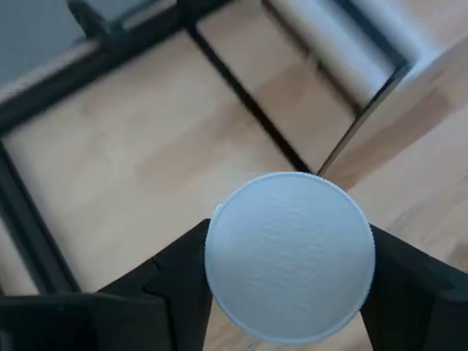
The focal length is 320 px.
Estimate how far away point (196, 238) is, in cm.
8.8
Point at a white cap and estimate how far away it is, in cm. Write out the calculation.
Position in the image: (290, 250)
Edge pixels: (205, 258), (374, 258)
Size in the image = 374 − 205 = 169 px
True size ≈ 4.5 cm
Distance from the camera = focal length × true size / size in the image = 320 × 4.5 / 169 = 8.5 cm
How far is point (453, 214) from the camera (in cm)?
27.8
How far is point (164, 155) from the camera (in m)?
0.29
